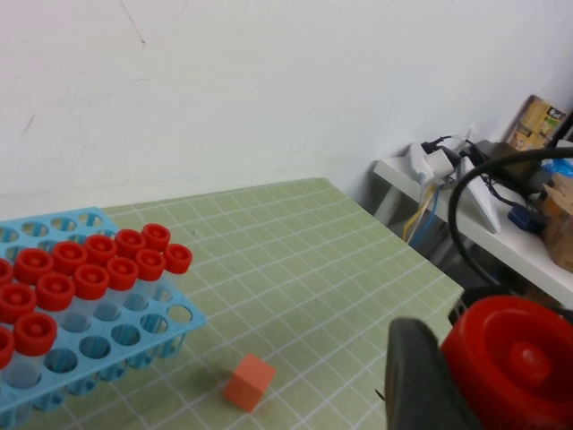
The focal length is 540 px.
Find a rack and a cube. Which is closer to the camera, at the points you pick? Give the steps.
Rack: pixel (54, 219), depth: about 57.7 cm
Cube: pixel (249, 382), depth: about 51.8 cm
Depths: 51.8 < 57.7
Closer to the camera: cube
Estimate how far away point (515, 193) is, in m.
1.361
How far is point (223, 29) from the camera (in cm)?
65.7
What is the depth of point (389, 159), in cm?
128.1
